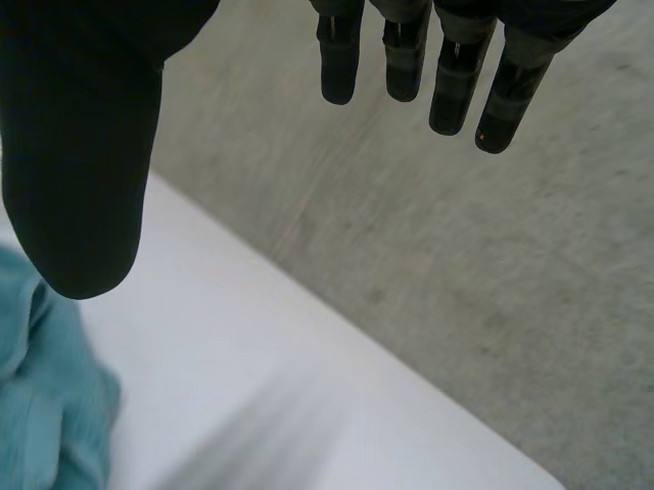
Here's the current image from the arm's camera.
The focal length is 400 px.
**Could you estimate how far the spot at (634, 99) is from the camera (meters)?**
About 0.561 m

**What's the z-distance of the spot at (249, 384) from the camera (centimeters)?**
About 50.9 cm

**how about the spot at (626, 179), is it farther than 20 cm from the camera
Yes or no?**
Yes

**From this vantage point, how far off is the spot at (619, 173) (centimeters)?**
About 57.7 cm

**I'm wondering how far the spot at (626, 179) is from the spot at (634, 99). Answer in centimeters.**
About 11.1 cm

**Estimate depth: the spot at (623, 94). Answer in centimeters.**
About 56.5 cm

